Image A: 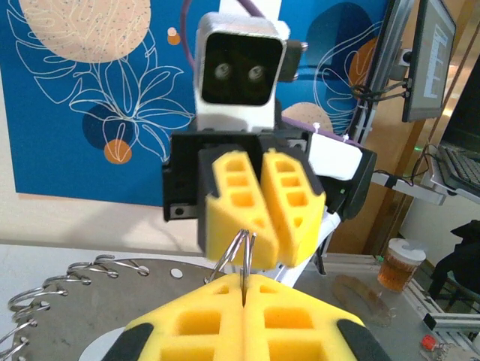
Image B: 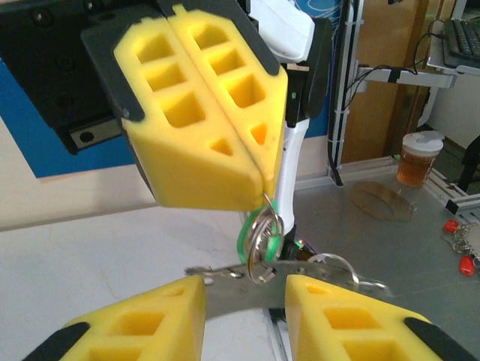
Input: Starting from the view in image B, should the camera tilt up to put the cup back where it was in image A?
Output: Yes
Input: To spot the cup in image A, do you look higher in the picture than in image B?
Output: No
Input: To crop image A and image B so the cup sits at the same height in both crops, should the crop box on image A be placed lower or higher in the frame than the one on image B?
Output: Lower
